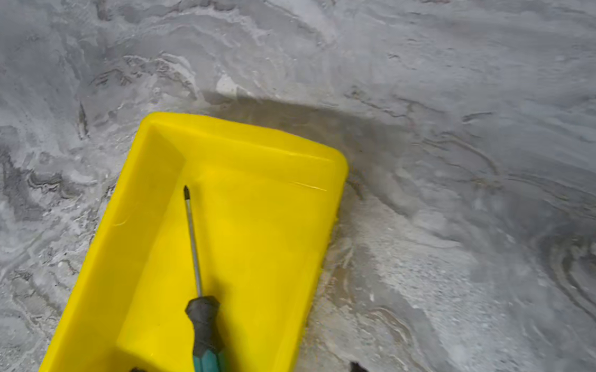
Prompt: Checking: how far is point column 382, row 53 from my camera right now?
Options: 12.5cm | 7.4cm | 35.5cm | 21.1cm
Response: 35.5cm

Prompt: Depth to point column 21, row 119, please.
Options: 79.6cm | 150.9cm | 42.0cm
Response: 42.0cm

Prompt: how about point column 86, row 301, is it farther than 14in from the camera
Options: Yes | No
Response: No

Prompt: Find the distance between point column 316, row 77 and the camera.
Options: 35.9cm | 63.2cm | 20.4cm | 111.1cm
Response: 35.9cm

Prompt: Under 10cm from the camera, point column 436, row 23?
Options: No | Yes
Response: No

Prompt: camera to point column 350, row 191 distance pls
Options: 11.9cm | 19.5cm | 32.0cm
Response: 32.0cm

